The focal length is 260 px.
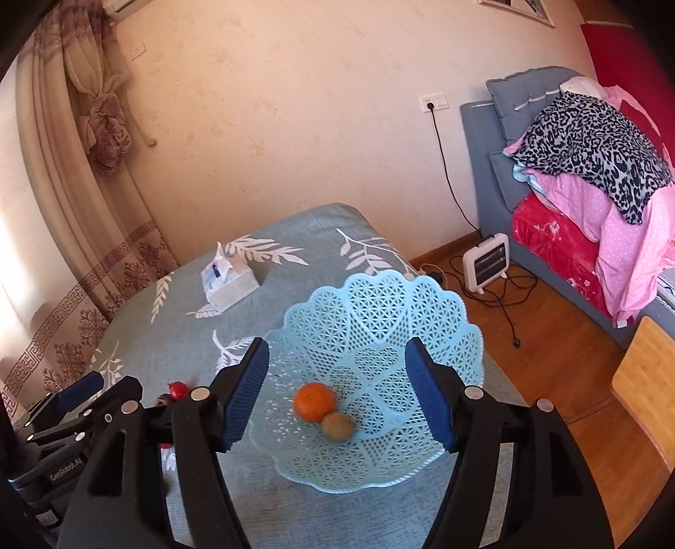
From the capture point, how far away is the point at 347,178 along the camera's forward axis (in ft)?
3.908

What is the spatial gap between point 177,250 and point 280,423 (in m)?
1.243

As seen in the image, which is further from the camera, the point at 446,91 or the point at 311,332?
the point at 446,91

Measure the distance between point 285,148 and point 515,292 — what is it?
133.0 centimetres

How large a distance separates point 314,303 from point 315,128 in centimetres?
103.6

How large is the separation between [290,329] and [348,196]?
106.1cm

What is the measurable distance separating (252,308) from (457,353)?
1.057 feet

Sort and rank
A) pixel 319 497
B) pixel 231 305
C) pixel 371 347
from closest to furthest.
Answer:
pixel 319 497
pixel 371 347
pixel 231 305

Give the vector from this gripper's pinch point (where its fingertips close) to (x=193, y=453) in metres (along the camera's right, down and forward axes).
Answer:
(-0.038, 0.009, -0.081)

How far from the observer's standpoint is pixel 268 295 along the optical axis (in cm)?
42.4

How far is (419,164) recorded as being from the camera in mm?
1226

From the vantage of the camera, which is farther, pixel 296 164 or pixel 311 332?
pixel 296 164

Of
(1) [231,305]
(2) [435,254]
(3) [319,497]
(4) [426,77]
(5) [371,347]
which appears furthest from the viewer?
(2) [435,254]

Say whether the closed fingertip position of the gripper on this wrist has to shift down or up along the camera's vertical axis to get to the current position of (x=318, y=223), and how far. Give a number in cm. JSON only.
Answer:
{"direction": "up", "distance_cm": 15.6}

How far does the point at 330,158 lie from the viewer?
112.8 centimetres

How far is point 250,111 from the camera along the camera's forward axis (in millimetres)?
945

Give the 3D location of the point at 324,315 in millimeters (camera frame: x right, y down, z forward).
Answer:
(-12, 43, 295)

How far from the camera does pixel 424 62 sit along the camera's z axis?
944 mm

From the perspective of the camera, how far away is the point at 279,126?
100.9cm

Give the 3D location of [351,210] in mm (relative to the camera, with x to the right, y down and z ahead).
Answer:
(39, -154, 589)

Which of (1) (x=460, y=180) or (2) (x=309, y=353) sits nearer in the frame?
(2) (x=309, y=353)

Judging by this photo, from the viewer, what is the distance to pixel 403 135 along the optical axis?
1136mm

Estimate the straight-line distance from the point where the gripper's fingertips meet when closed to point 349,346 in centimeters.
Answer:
16.0

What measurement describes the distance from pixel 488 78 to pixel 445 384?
1784 mm

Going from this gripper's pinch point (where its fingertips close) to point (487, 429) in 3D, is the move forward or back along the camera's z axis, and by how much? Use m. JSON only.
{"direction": "back", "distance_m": 0.074}

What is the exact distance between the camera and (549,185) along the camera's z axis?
0.824 m

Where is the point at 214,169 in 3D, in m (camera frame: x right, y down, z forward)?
(-0.554, -0.496, 1.033)
